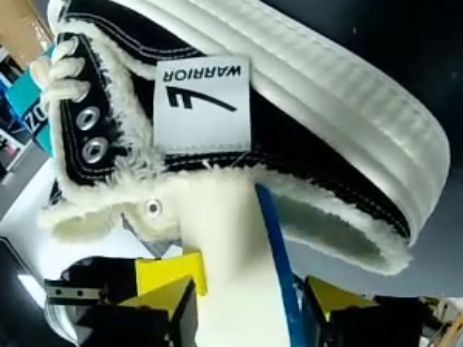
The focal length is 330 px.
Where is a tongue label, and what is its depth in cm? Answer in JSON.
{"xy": [200, 92], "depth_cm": 11.0}
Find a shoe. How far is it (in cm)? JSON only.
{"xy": [349, 152], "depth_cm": 10.0}
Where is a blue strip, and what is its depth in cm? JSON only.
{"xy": [276, 239], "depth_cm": 10.3}
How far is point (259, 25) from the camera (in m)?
0.116
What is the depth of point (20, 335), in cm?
252.4
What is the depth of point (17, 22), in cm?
68.1
